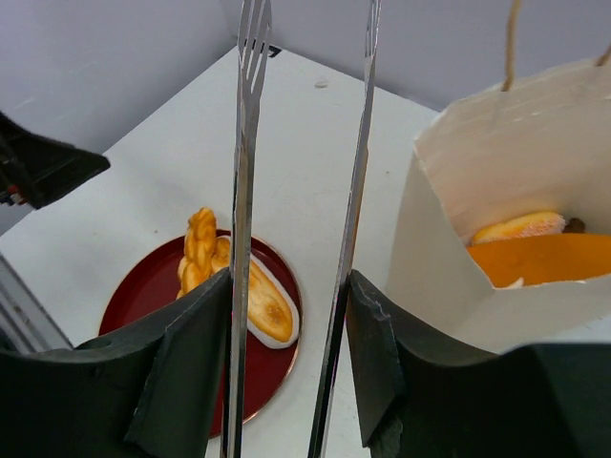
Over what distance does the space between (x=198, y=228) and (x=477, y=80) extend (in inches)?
19.81

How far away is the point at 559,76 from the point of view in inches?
11.44

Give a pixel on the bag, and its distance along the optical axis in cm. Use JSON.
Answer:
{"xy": [459, 219], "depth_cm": 42.8}

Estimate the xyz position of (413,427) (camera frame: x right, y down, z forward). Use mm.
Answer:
(18, 33, 63)

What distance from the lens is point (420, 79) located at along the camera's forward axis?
26.64 inches

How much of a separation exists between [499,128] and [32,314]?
716 mm

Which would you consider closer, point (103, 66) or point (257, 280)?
point (257, 280)

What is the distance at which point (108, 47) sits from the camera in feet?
2.353

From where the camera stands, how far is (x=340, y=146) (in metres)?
0.682

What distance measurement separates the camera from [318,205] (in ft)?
2.052

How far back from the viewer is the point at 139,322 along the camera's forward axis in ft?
0.297

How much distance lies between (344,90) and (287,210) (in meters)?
0.301

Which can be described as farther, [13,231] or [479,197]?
[13,231]

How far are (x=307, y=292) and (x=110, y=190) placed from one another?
0.444 m

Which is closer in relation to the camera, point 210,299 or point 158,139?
point 210,299

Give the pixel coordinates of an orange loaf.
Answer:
(544,258)

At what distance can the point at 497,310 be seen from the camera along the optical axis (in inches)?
10.08

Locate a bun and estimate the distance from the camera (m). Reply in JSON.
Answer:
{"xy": [520, 227], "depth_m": 0.459}

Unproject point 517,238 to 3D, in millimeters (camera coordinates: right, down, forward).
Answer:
(257, 4, 450)

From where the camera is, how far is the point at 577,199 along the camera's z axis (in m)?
0.447
